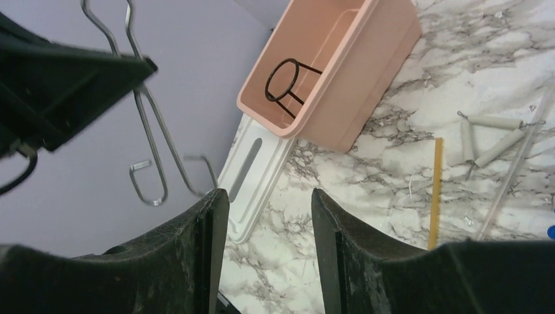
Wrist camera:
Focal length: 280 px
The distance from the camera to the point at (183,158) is 779mm.
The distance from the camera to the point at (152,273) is 61mm.
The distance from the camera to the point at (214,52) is 811mm.
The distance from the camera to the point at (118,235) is 694mm.
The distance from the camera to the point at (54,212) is 613mm.
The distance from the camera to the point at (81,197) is 641mm.
